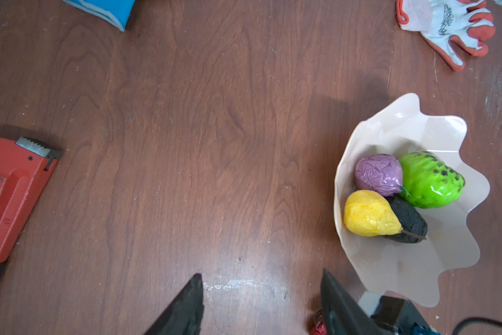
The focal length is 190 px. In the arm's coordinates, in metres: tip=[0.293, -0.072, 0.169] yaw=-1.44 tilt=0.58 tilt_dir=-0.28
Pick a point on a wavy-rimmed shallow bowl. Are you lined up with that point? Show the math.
Wavy-rimmed shallow bowl: at (406, 116)
Where the gripper would land: (234, 220)
Error right in the picture ≈ 0.240 m
Error up in the picture ≈ 0.134 m
Picture right, in the arm's axes = (cos(yaw), sin(yaw)) = (cos(-1.44), sin(-1.44)) = (0.130, -0.991)
Picture up, in the arm's axes = (-sin(yaw), cos(yaw)) = (0.991, 0.130)
Move = error right × picture right + error up × picture up = 0.240 × (0.130, -0.991) + 0.134 × (0.991, 0.130) = (0.164, -0.220) m
Target = tip + move = (0.293, -0.072) + (0.164, -0.220) = (0.457, -0.292) m
Distance to move = √(0.164² + (-0.220)²) = 0.274 m
Lined up (within 0.02 m)? 0.274 ≥ 0.02, so no
